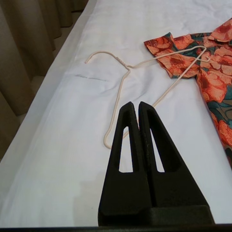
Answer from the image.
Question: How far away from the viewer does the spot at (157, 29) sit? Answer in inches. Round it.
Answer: approx. 25 in

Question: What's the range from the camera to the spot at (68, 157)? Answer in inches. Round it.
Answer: approx. 12 in

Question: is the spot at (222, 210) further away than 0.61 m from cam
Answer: no

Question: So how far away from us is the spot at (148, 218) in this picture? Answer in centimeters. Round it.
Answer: approx. 6 cm

